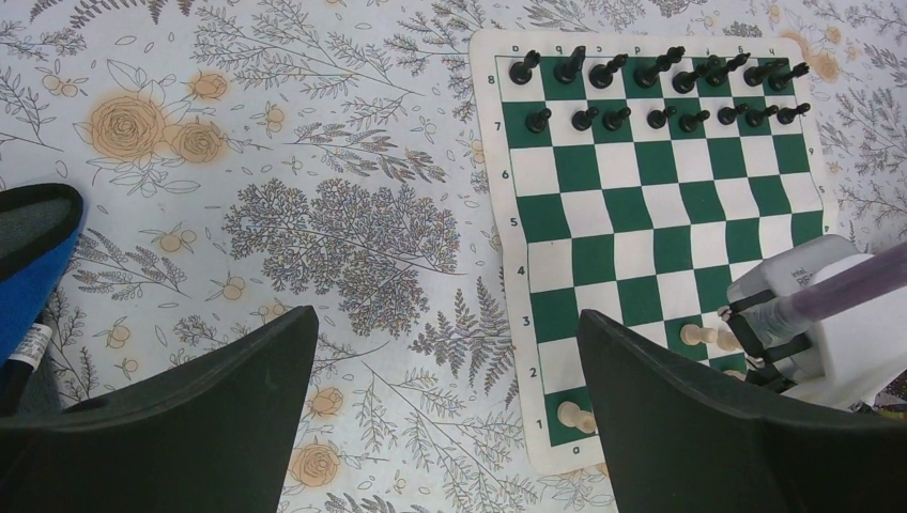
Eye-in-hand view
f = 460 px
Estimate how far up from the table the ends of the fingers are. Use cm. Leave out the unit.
17.0
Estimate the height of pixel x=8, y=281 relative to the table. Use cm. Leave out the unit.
2.2
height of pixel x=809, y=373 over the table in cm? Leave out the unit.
19.6
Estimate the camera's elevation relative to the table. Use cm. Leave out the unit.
31.7
